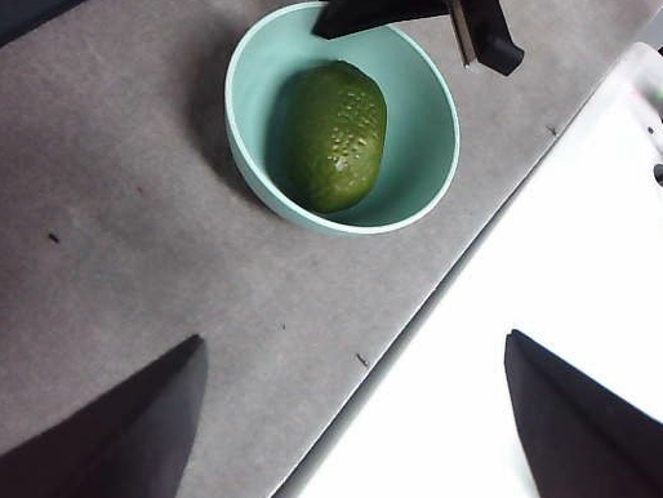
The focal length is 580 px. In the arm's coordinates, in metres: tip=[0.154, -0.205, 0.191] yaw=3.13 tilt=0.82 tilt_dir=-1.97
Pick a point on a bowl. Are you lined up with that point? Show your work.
Bowl: pixel (277, 47)
Going straight down, the gripper lands at: (221, 403)
Gap right in the picture ~ 0.006 m
Gap up in the picture ~ 0.167 m
Picture right, in the arm's axes = (cos(yaw), sin(yaw)) = (cos(3.13), sin(3.13)) = (-1.000, 0.012)
Picture up, in the arm's axes = (-sin(yaw), cos(yaw)) = (-0.012, -1.000)
Move = gap right * picture right + gap up * picture up = 0.006 * (-1.000, 0.012) + 0.167 * (-0.012, -1.000) = (-0.008, -0.167) m
Goal = tip + move = (0.154, -0.205) + (-0.008, -0.167) = (0.146, -0.372) m
Length of the move = sqrt((-0.008)**2 + (-0.167)**2) = 0.167 m
Lined up (within 0.02 m)? 0.167 >= 0.02, so no
